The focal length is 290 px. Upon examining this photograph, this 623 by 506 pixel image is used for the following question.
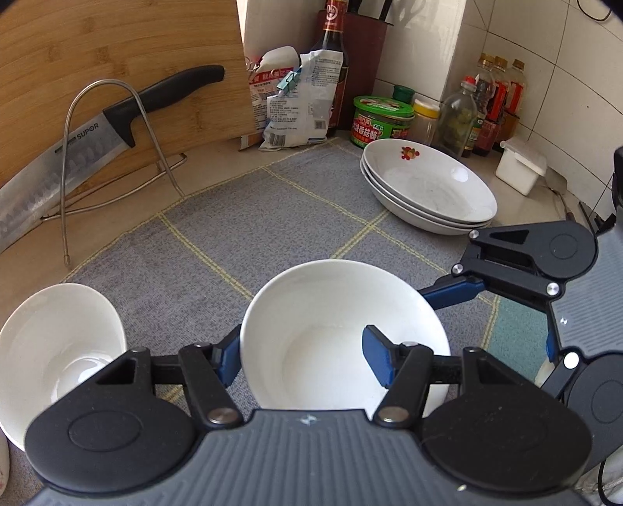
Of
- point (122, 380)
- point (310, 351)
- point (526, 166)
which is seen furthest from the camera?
point (526, 166)

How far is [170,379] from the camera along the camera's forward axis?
3.34 inches

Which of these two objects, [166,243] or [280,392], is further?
[166,243]

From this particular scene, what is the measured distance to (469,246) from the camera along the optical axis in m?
0.16

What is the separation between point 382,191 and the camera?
288 millimetres

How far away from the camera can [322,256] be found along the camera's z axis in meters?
0.26

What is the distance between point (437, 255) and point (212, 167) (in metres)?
0.29

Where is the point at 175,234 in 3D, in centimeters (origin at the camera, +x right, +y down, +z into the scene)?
(-12.5, -2.5, 25.3)

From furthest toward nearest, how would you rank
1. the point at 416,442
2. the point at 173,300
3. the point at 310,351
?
the point at 173,300 > the point at 310,351 > the point at 416,442

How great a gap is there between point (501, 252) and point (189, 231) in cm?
25.5

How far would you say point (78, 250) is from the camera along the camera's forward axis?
218 mm

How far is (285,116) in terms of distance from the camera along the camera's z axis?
371 mm

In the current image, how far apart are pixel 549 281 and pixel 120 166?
333 mm

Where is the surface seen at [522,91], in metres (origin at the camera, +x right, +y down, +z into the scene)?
(0.586, -0.465, 0.526)

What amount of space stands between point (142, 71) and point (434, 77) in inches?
18.74

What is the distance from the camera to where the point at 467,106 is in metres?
0.40

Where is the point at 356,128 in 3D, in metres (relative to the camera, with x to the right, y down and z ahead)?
(0.079, -0.218, 0.438)

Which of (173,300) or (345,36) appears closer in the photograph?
(173,300)

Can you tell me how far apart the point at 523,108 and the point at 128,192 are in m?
1.01

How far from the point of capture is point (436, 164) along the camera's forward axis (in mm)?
374

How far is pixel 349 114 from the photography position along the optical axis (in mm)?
481

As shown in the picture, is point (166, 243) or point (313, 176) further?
point (313, 176)

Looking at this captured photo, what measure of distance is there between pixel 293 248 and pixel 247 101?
188 mm
